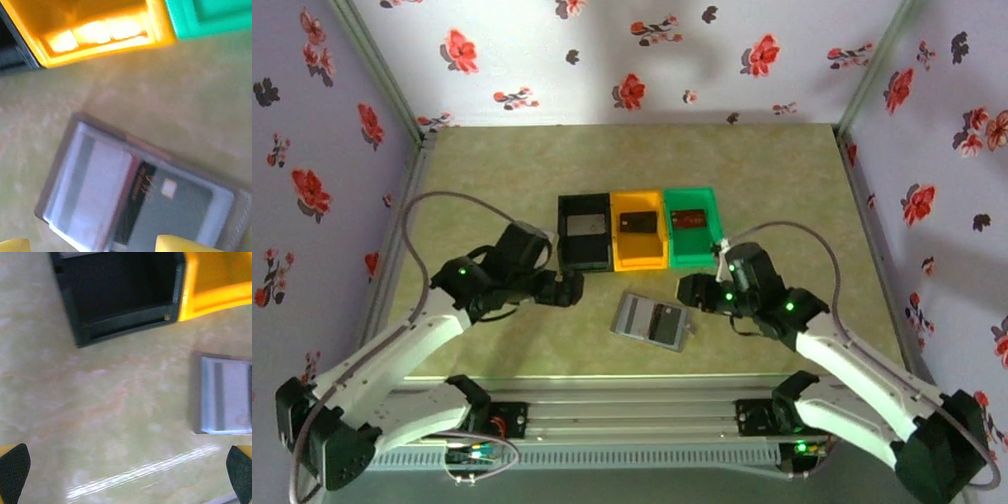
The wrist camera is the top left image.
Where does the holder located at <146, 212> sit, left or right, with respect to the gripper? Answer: right
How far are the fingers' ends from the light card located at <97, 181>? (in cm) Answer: 14.2
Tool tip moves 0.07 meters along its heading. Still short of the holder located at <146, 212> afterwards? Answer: yep
